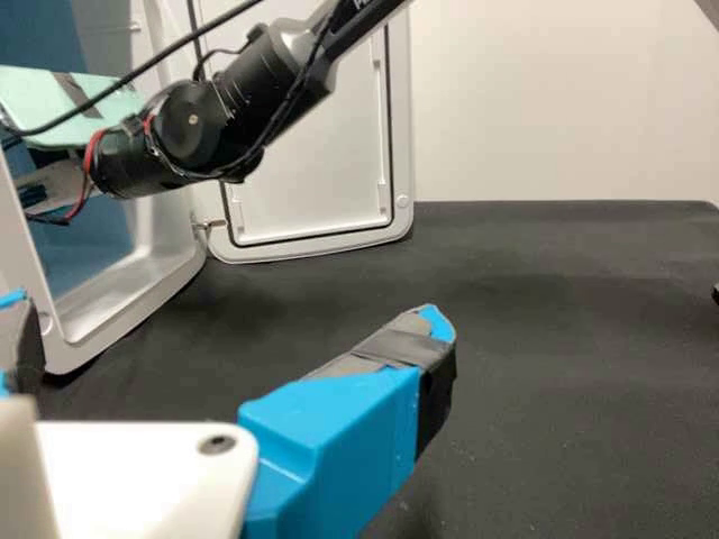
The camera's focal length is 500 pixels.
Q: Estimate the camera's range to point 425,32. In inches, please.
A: About 28.3 inches.
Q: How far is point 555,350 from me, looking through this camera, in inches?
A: Close to 16.0 inches.
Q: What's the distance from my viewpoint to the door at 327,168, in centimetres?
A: The depth is 62.2 centimetres.
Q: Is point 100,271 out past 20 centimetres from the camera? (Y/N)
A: Y.
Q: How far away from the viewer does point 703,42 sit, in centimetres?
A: Around 65.4 centimetres.
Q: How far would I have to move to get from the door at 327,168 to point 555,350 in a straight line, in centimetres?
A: Looks like 34.8 centimetres.
